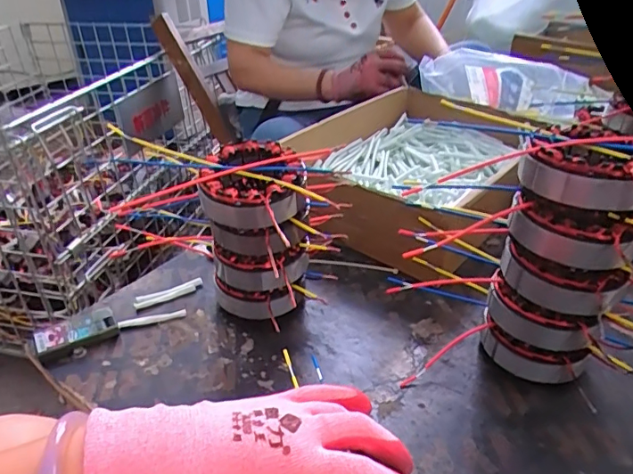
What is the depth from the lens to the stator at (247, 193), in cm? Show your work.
Edge pixels: (198, 185), (303, 185)
Physical span across the line of sight ≈ 8.6 cm
Span in pixels = 303 - 198 = 105 px
Focal length ≈ 500 px
Distance from the camera = focal length · physical span / span in pixels = 500 · 8.6 / 105 = 41.0 cm
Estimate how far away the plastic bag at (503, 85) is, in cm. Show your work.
Edge pixels: (421, 60), (605, 106)
Physical span across the line of sight ≈ 27.3 cm
Span in pixels = √((605 - 421)² + (106 - 60)²) = 190 px
Distance from the camera = focal length · physical span / span in pixels = 500 · 27.3 / 190 = 71.8 cm
